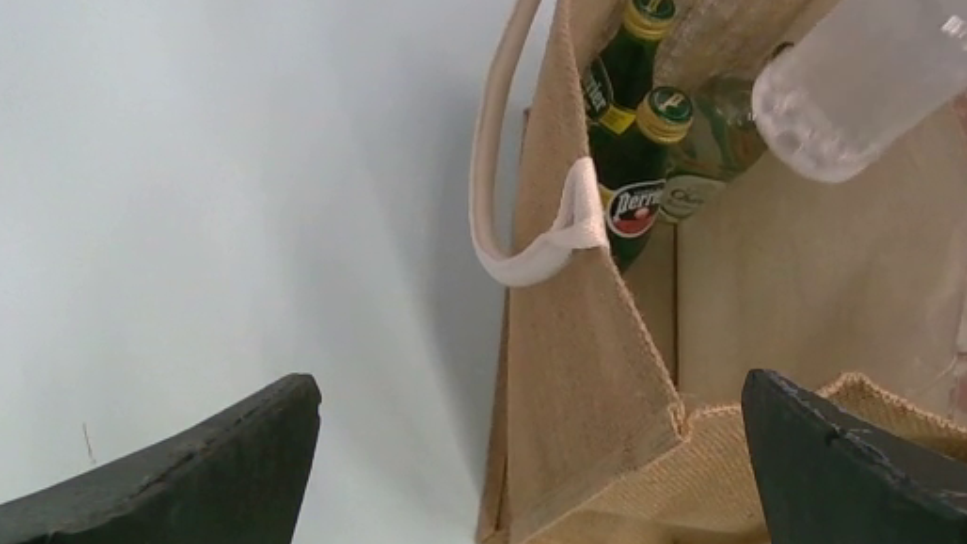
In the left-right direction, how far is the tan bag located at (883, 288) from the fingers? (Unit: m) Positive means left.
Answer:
-0.191
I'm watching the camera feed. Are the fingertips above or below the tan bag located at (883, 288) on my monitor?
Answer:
below
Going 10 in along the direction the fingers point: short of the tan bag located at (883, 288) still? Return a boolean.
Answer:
false
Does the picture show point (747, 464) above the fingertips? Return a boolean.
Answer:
false
